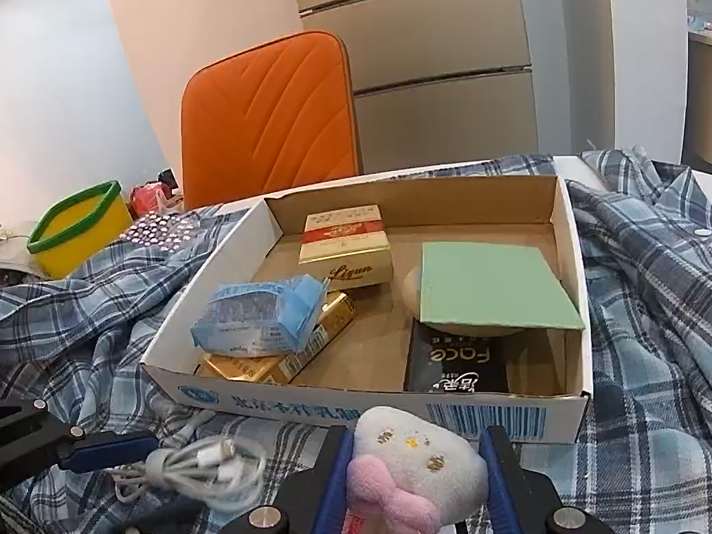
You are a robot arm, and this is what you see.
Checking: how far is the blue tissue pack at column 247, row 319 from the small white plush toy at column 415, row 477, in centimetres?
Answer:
The distance from the blue tissue pack at column 247, row 319 to the small white plush toy at column 415, row 477 is 14.9 cm.
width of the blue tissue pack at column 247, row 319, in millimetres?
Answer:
The real width of the blue tissue pack at column 247, row 319 is roughly 39 mm.
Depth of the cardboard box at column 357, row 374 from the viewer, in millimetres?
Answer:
The z-distance from the camera to the cardboard box at column 357, row 374 is 232 mm.
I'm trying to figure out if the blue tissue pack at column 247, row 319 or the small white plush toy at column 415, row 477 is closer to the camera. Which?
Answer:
Of the small white plush toy at column 415, row 477 and the blue tissue pack at column 247, row 319, the one nearer the lens is the small white plush toy.
